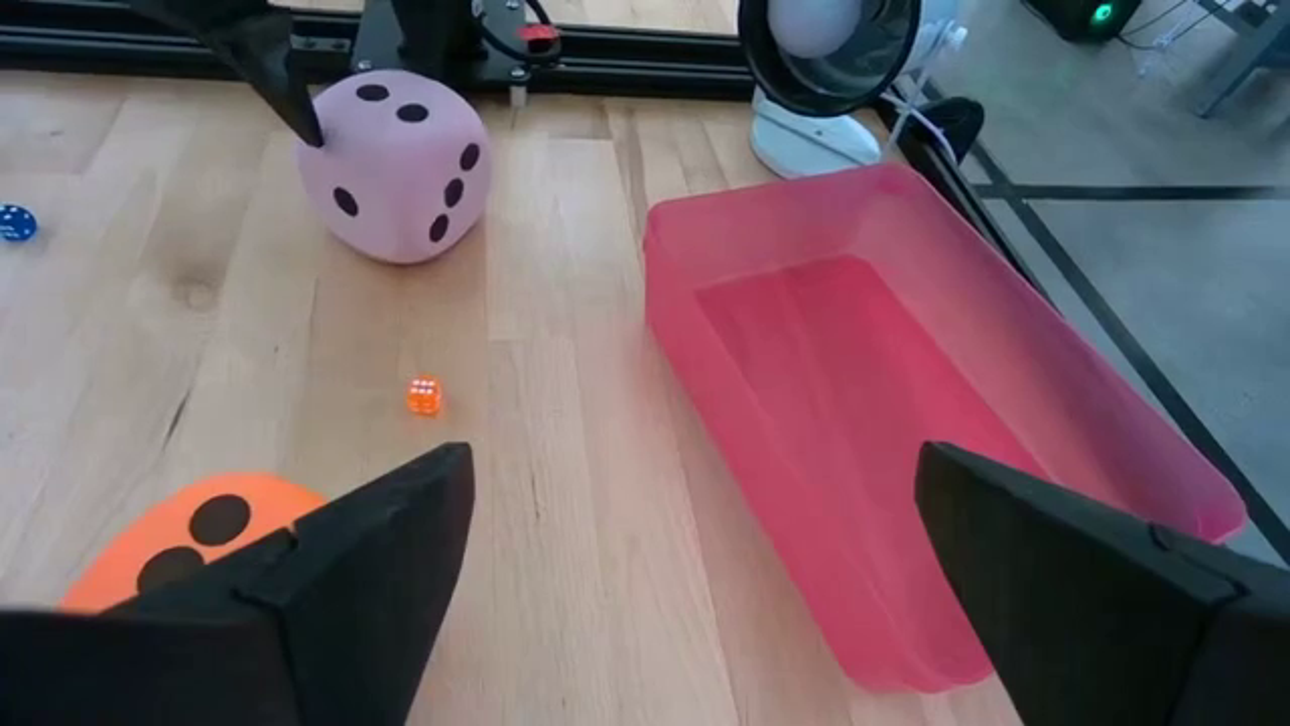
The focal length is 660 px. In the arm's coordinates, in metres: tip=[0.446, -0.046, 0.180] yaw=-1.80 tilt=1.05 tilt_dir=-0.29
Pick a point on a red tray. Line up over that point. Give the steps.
Red tray: at (1129, 485)
Where the gripper would land: (609, 715)
Gap right in the image ~ 0.255 m
Gap up in the image ~ 0.106 m
Image right, in the arm's axes = (cos(yaw), sin(yaw)) = (cos(-1.80), sin(-1.80)) = (-0.227, -0.974)
Image up, in the arm's axes = (-sin(yaw), cos(yaw)) = (0.974, -0.227)
Move = gap right * image right + gap up * image up = 0.255 * (-0.227, -0.974) + 0.106 * (0.974, -0.227) = (0.045, -0.272) m
Goal = tip + move = (0.446, -0.046) + (0.045, -0.272) = (0.491, -0.318) m
Distance to move = sqrt(0.045**2 + (-0.272)**2) = 0.276 m
Already lined up (within 0.02 m)? 0.276 >= 0.02, so no
